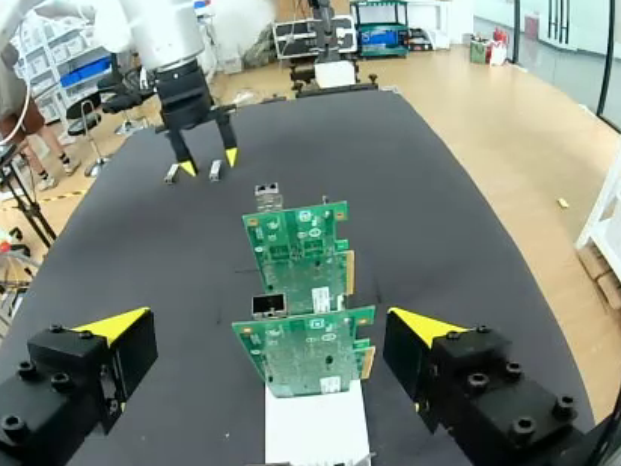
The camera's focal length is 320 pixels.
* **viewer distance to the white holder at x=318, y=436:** 21.3 centimeters
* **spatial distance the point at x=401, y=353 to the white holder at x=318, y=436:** 16.7 centimeters
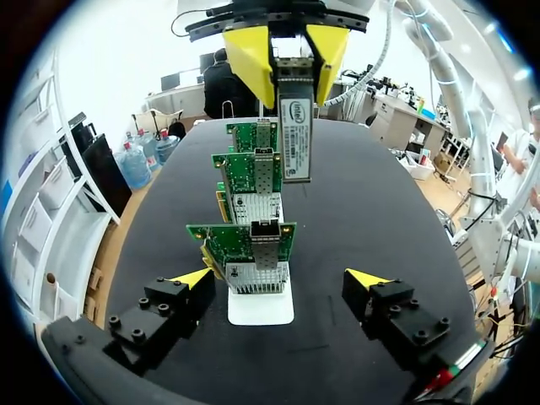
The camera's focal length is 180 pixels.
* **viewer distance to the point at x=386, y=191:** 35.5 centimeters
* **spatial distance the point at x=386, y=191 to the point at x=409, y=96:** 293.5 centimeters
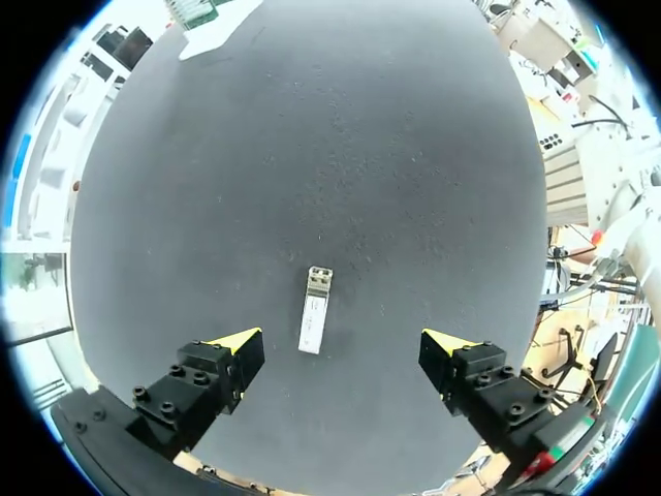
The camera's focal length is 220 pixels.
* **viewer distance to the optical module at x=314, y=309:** 12.8 centimeters
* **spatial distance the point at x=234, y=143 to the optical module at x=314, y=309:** 13.4 centimeters
